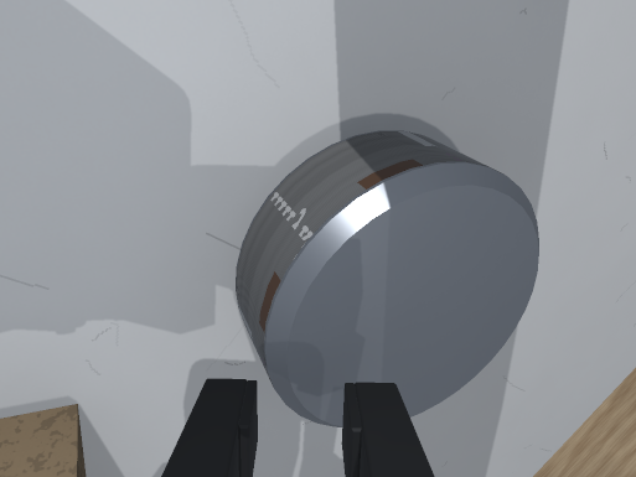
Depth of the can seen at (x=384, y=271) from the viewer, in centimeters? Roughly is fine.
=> 11 centimeters
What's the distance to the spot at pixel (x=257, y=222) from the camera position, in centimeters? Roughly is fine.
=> 12 centimeters
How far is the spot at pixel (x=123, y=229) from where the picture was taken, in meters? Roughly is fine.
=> 0.12 meters
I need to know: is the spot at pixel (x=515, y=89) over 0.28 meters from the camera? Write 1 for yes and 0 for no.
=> 0
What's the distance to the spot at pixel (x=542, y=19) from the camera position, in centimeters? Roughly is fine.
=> 14 centimeters
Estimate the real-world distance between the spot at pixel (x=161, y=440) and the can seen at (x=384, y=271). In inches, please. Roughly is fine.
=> 4 inches
